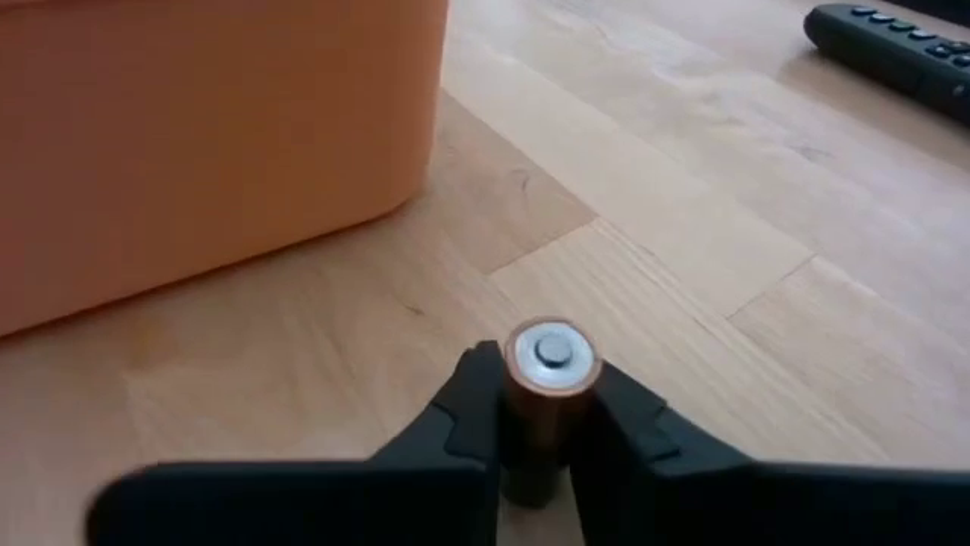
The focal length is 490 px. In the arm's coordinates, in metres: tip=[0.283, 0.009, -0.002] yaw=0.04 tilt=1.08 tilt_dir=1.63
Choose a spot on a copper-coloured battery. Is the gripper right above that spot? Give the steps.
Copper-coloured battery: at (547, 361)
Where the gripper would land: (532, 392)
Offset right in the image ≈ -0.001 m
Offset up in the image ≈ -0.017 m, after correcting for the viewing angle (in raw pixels, the point is above the landing spot)
Image right, in the arm's axes = (cos(yaw), sin(yaw)) = (cos(0.04), sin(0.04)) = (0.999, 0.040)
Image up, in the arm's axes = (-sin(yaw), cos(yaw)) = (-0.040, 0.999)
Move = offset right * image right + offset up * image up = -0.001 * (0.999, 0.040) + (-0.017) * (-0.040, 0.999) = (0.000, -0.017) m
New position = tip + move = (0.283, 0.009) + (0.000, -0.017) = (0.283, -0.008) m
Distance to move = sqrt(0.000^2 + (-0.017)^2) = 0.017 m
Lined up (within 0.02 m)? 0.017 < 0.02, so yes
